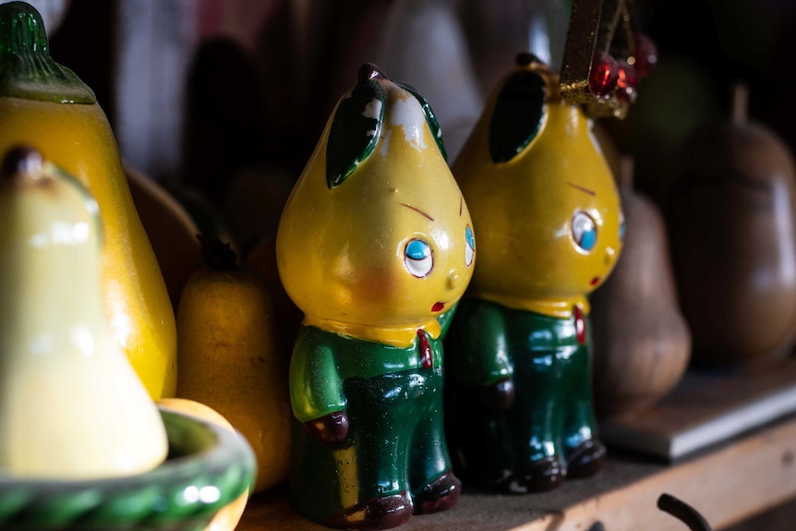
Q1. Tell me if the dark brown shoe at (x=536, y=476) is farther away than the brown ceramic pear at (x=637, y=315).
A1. no

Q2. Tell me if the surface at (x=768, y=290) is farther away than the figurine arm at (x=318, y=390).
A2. yes

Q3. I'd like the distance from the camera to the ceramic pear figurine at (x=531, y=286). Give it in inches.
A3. 13.9 in

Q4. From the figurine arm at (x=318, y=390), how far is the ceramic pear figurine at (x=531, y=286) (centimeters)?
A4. 6.5 cm

